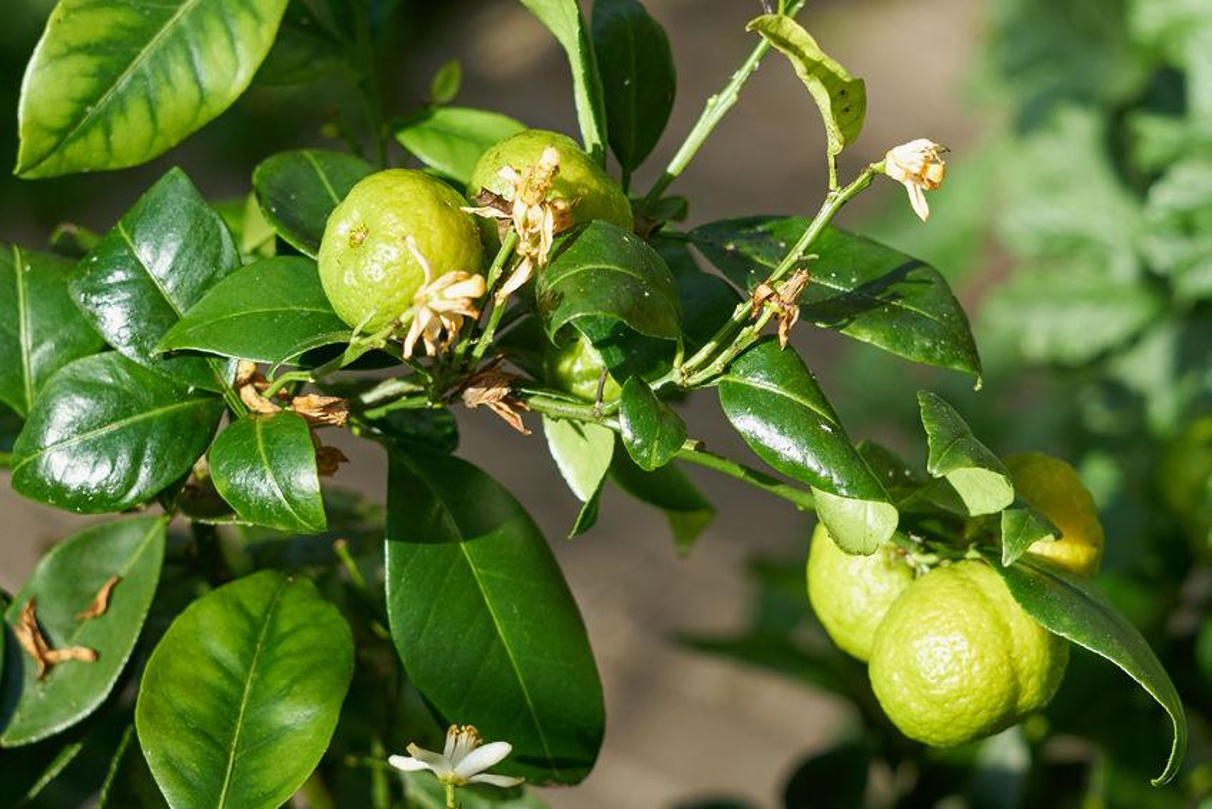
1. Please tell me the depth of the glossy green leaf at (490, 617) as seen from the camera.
18.5 inches from the camera.
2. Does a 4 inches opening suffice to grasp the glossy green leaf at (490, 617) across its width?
yes
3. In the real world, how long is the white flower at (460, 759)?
Probably 1.1 inches.
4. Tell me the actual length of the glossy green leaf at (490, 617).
Best guess, 3.3 inches.
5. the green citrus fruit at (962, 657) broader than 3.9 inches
no
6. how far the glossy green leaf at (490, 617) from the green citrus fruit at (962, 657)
Just about 4.1 inches.
